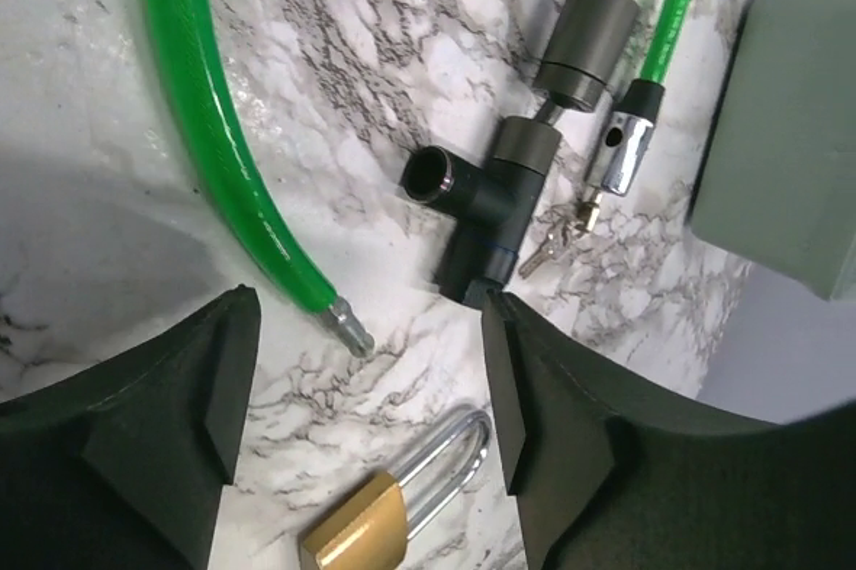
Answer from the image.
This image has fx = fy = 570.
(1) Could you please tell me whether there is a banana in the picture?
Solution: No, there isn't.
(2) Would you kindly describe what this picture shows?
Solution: Two dark gripper fingers reach over a white and grey marbled surface holding a bike-style lock with a green cable, some keys, a black and grey T-shaped lock piece, a padlock, and part of a grey-green box-like object at the right.
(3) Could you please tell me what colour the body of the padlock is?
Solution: Gold or brass.
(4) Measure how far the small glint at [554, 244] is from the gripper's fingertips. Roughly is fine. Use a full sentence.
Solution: The small glint at [554, 244] sits 17 cm from the gripper's fingertips.
